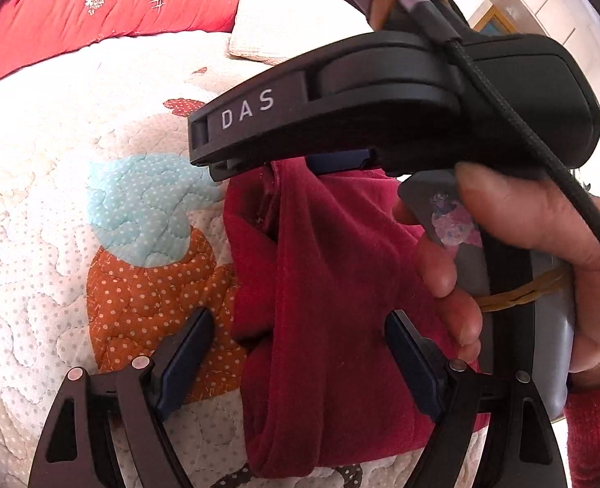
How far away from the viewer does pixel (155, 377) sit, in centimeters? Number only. 6.1
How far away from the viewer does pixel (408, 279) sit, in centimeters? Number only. 12.6
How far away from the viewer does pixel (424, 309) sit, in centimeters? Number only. 12.0
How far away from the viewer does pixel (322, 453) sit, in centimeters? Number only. 7.1
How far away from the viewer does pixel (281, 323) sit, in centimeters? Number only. 8.5
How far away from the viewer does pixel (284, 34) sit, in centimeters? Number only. 30.8
